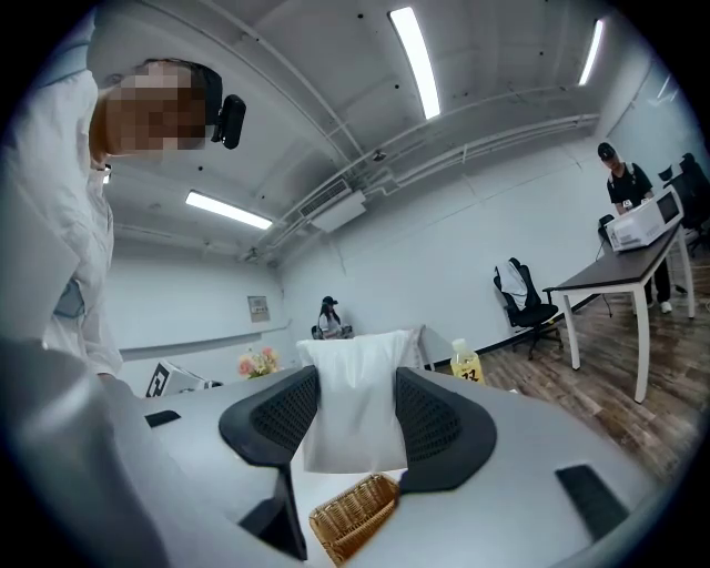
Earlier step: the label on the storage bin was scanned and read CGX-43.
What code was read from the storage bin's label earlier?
CGX-43
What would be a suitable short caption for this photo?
Gripper holding a white cloth
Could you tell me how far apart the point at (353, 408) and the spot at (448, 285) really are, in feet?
8.3 ft.
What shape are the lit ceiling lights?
They are long, narrow rectangles.
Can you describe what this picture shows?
A fisheye view of a room with white walls, where a black gripper holds a white cloth over a light table with a wicker basket, while one person stands close by on the left and others are in the background.
